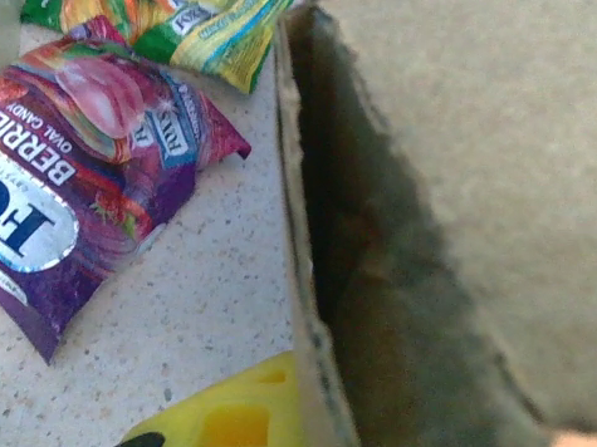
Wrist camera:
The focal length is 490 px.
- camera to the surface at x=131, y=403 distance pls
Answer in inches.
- 8.6 in
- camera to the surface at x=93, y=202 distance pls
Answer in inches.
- 8.9 in
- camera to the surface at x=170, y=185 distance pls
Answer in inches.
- 9.9 in
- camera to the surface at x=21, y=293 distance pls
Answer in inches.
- 8.2 in
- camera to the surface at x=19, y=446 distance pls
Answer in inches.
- 8.0 in
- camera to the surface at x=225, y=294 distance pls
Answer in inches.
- 9.8 in
